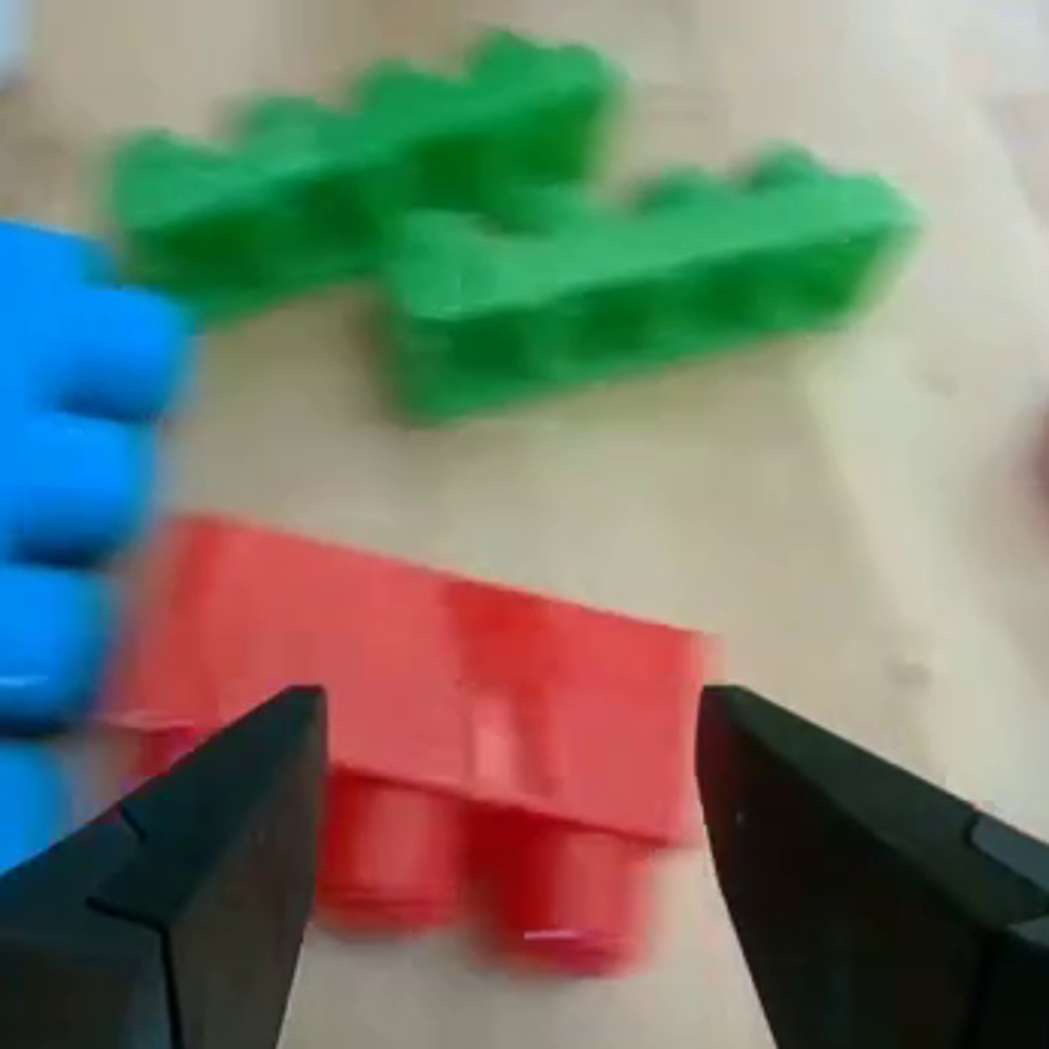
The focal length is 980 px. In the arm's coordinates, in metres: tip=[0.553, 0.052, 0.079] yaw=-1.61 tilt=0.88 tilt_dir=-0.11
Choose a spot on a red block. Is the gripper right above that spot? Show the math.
Red block: pixel (510, 695)
Where the gripper would land: (456, 827)
Gap right in the image ≈ 0.009 m
Gap up in the image ≈ 0.020 m
Image right, in the arm's axes = (cos(yaw), sin(yaw)) = (cos(-1.61), sin(-1.61)) = (-0.039, -0.999)
Image up, in the arm's axes = (-sin(yaw), cos(yaw)) = (0.999, -0.039)
Move = gap right × image right + gap up × image up = 0.009 × (-0.039, -0.999) + 0.020 × (0.999, -0.039) = (0.020, -0.010) m
Goal = tip + move = (0.553, 0.052) + (0.020, -0.010) = (0.573, 0.042) m
Distance to move = √(0.020² + (-0.010)²) = 0.022 m
Lined up (within 0.02 m)? 0.022 ≥ 0.02, so no
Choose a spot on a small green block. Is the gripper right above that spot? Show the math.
Small green block: pixel (253, 216)
Where the gripper would land: (456, 827)
Gap right in the image ≈ -0.041 m
Gap up in the image ≈ 0.126 m
Image right, in the arm's axes = (cos(yaw), sin(yaw)) = (cos(-1.61), sin(-1.61)) = (-0.039, -0.999)
Image up, in the arm's axes = (-sin(yaw), cos(yaw)) = (0.999, -0.039)
Move = gap right × image right + gap up × image up = -0.041 × (-0.039, -0.999) + 0.126 × (0.999, -0.039) = (0.127, 0.036) m
Goal = tip + move = (0.553, 0.052) + (0.127, 0.036) = (0.680, 0.088) m
Distance to move = √(0.127² + 0.036²) = 0.132 m
Lined up (within 0.02 m)? 0.132 ≥ 0.02, so no
